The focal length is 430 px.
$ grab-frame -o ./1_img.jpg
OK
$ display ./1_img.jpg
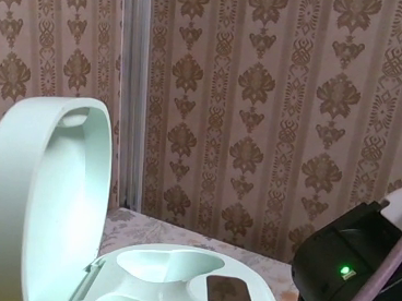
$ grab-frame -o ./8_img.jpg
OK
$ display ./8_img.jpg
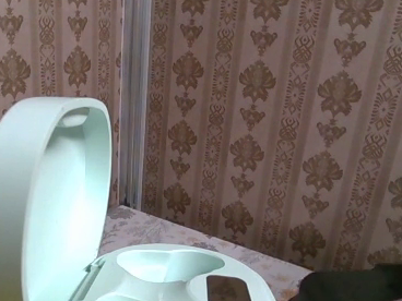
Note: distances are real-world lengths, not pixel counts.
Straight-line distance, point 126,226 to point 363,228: 0.43 m.
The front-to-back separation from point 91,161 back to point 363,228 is 0.63 m.
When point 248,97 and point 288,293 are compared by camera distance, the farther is point 248,97.
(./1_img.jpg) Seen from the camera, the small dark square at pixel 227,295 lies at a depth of 0.08 m.
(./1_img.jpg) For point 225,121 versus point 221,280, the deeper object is point 225,121.
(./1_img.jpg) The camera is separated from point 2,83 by 0.62 m.
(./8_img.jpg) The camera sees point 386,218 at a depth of 0.72 m.
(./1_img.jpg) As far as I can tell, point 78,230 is 0.10 m from the camera.
